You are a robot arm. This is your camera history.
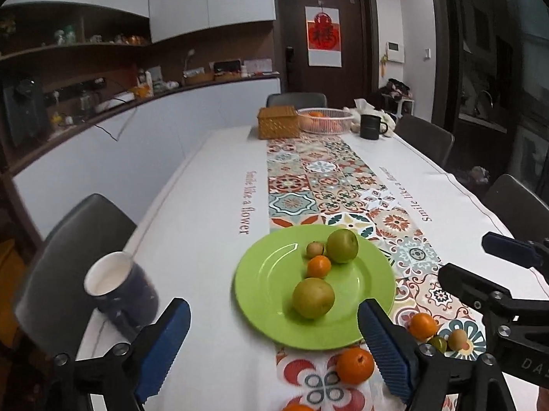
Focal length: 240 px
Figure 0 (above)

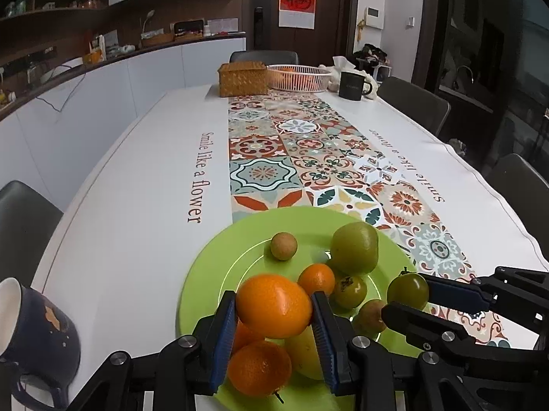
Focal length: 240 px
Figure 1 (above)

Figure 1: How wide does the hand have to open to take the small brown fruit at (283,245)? 26 mm
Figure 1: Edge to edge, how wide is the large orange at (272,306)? 36 mm
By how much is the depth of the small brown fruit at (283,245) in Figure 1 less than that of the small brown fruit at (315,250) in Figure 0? 134 mm
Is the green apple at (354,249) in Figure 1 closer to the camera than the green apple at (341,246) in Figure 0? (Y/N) Y
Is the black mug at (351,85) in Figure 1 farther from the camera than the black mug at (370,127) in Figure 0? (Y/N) N
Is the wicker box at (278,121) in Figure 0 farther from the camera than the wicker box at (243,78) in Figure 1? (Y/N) Y
